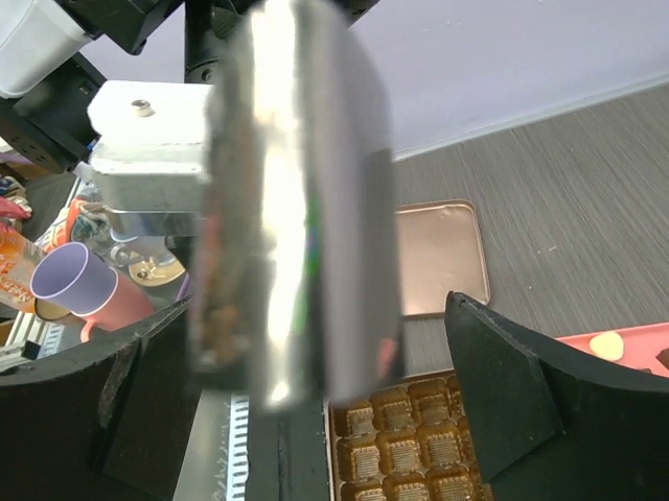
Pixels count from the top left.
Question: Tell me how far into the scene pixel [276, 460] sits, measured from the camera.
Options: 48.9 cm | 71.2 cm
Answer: 48.9 cm

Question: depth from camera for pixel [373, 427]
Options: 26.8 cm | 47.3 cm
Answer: 47.3 cm

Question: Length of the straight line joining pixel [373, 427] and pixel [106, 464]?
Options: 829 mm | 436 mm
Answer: 436 mm

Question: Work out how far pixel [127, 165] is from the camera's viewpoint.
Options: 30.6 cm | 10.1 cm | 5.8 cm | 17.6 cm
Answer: 10.1 cm

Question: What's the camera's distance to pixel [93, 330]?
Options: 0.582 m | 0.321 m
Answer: 0.582 m

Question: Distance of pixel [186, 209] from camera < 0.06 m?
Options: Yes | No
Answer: No

